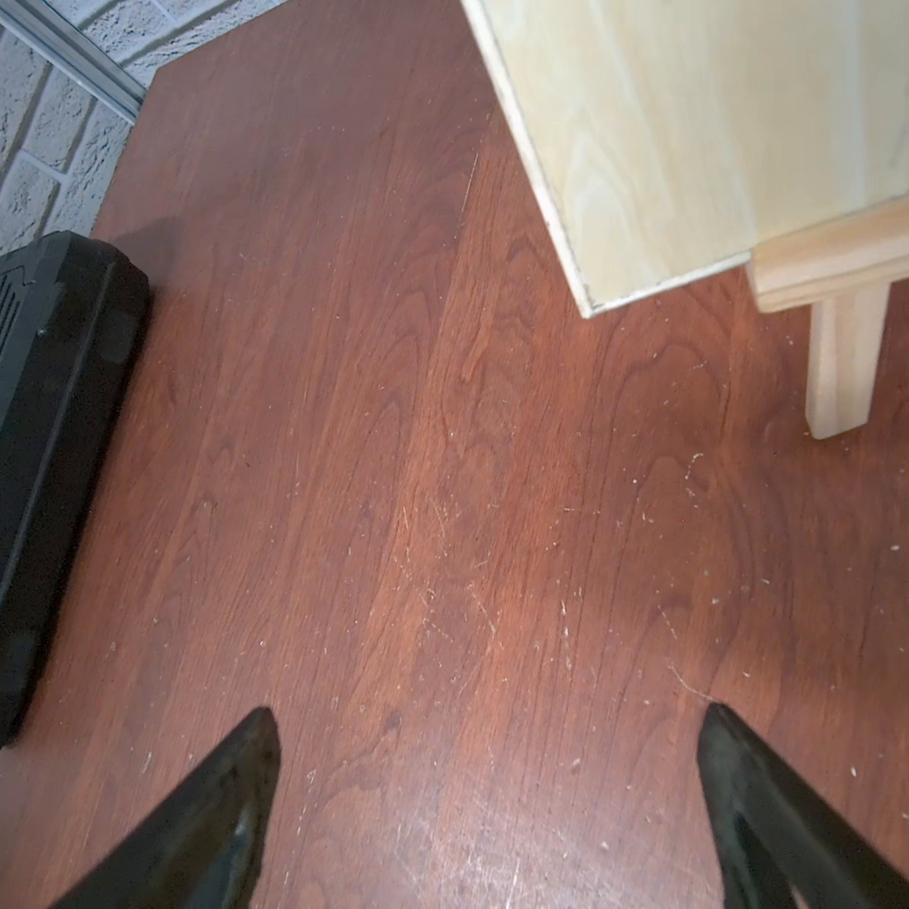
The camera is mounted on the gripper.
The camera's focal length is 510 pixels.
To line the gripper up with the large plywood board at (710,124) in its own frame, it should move 4.1 centimeters to the right and 9.6 centimeters up.
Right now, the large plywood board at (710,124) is 11.7 centimeters from the gripper tips.
